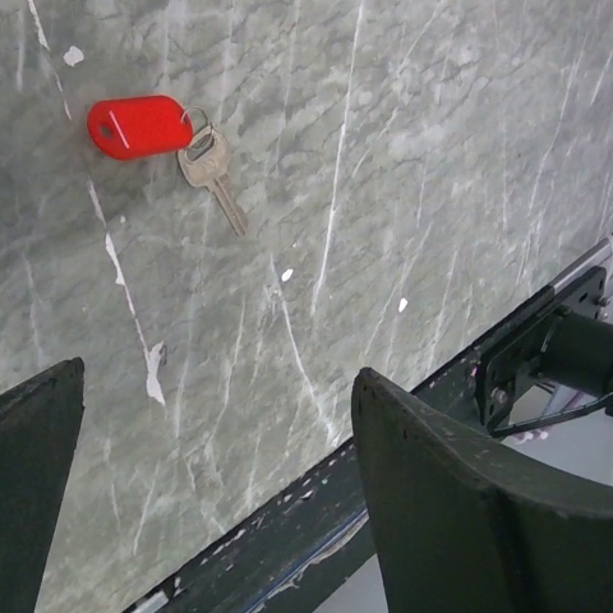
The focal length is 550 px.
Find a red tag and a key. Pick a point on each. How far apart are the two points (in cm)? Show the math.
Red tag: at (139, 127), depth ~ 19.9 cm
Key: at (204, 158), depth ~ 23.4 cm
Offset in the image plane ~ 2.1 cm
Depth offset = 23.4 - 19.9 = 3.5 cm
Total distance = sqrt(offset in the image plane**2 + depth offset**2) = sqrt(2.1**2 + 3.5**2) = 4.1 cm
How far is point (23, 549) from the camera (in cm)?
10.9
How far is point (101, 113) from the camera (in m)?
0.191
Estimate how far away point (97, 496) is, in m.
0.254
